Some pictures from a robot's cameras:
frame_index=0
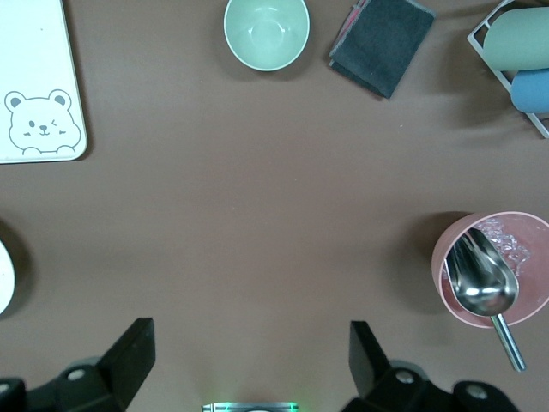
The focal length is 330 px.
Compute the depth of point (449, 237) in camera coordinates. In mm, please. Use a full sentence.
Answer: As far as I can tell, point (449, 237) is 520 millimetres from the camera.
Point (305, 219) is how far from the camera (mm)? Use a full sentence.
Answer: In this image, the depth of point (305, 219) is roughly 581 millimetres.
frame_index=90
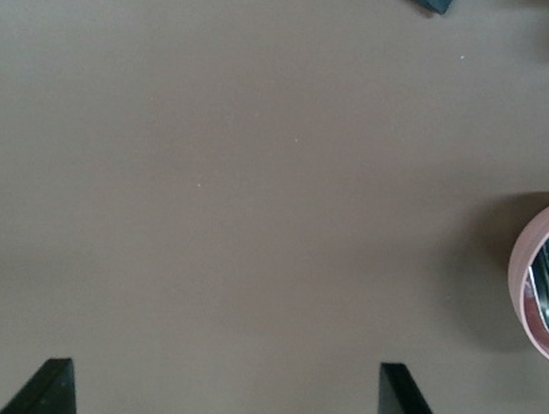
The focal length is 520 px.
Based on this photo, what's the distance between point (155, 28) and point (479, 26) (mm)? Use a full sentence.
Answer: As the crow flies, point (155, 28) to point (479, 26) is 337 millimetres.
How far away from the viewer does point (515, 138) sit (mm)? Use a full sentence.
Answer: In this image, the depth of point (515, 138) is roughly 568 millimetres.
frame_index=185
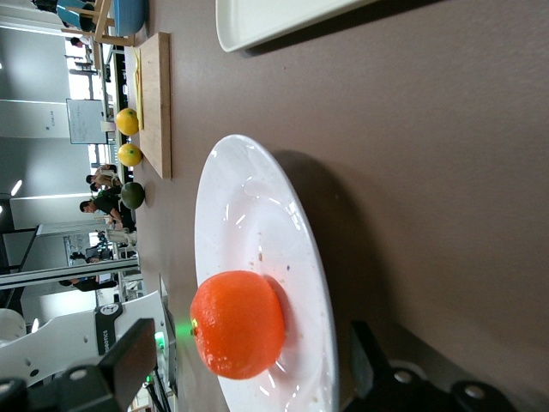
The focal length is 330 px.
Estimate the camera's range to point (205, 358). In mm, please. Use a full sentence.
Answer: As far as I can tell, point (205, 358) is 213 millimetres from the camera.
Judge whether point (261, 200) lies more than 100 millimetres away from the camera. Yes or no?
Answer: Yes
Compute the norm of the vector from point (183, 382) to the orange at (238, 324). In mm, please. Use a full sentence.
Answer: The estimated distance from the orange at (238, 324) to point (183, 382) is 557 millimetres.
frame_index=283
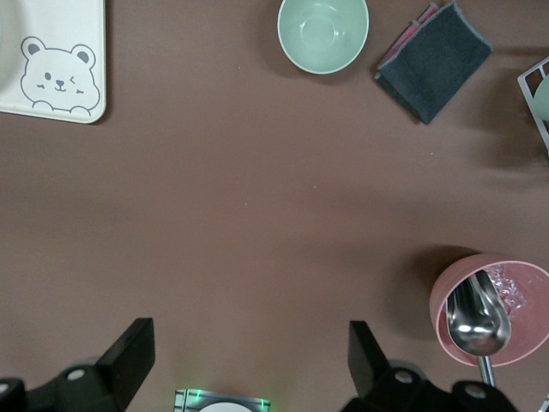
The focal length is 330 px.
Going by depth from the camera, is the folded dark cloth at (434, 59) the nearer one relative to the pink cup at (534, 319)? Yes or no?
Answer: Yes
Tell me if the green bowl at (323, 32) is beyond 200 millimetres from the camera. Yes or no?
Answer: Yes
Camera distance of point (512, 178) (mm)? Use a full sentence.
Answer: Along the camera's viewing axis, point (512, 178) is 549 millimetres out.
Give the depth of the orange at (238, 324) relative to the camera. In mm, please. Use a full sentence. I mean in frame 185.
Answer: The orange at (238, 324) sits 204 millimetres from the camera.
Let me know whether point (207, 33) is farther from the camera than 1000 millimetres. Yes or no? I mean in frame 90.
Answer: No
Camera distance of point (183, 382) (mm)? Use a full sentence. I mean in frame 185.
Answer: The image puts point (183, 382) at a depth of 658 millimetres.
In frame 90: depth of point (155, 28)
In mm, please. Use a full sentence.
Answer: Point (155, 28) appears at a camera distance of 522 millimetres.
